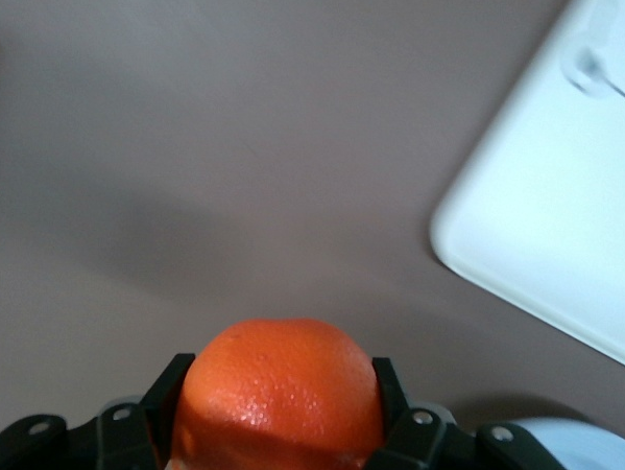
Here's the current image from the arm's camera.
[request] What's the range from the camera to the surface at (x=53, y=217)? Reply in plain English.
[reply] It's roughly 31.4 centimeters from the lens.
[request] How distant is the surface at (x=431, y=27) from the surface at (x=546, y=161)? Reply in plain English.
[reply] The distance is about 12.6 centimeters.
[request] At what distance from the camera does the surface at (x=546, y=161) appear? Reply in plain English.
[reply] About 29.3 centimeters.
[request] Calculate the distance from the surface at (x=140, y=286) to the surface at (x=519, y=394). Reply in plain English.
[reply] Looks like 33.1 centimeters.
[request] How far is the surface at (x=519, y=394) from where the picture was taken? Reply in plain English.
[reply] 34.4 centimeters or so.
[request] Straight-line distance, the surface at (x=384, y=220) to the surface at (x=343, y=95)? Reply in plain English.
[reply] About 9.7 centimeters.
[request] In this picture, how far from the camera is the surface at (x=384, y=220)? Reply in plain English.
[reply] I'd say 31.1 centimeters.
